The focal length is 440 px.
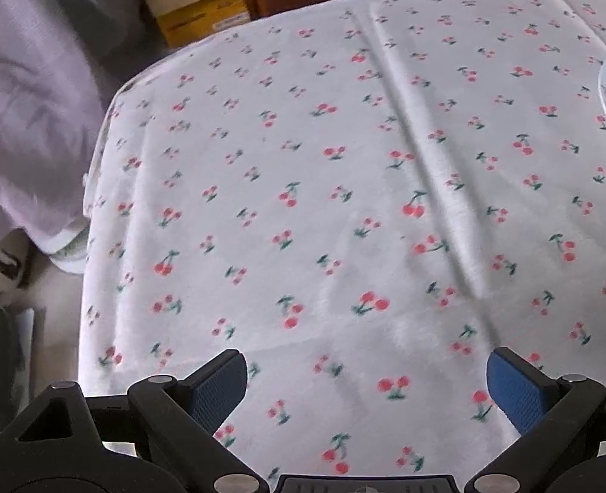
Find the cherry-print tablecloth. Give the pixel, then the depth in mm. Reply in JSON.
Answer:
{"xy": [367, 193], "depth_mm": 264}

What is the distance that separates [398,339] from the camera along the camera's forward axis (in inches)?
8.33

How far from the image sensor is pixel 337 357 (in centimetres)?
21.4

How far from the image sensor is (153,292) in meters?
0.262

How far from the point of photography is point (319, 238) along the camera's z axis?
0.256 metres

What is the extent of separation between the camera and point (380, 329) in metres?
0.216

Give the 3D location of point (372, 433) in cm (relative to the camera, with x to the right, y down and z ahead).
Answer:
(3.0, 8.6, 19.1)

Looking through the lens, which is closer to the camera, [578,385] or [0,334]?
[578,385]

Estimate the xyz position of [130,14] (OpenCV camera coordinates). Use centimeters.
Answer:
(-23.7, -30.0, 49.8)

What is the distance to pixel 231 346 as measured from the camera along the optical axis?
0.758ft

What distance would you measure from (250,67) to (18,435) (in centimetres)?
35.2

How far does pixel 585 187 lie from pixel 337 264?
6.28 inches

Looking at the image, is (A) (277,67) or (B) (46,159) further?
(B) (46,159)

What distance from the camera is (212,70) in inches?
14.85

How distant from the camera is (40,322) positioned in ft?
2.364

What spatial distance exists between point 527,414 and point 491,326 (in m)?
0.109

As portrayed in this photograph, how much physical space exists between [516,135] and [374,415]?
0.653 ft

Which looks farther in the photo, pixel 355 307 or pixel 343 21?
pixel 343 21
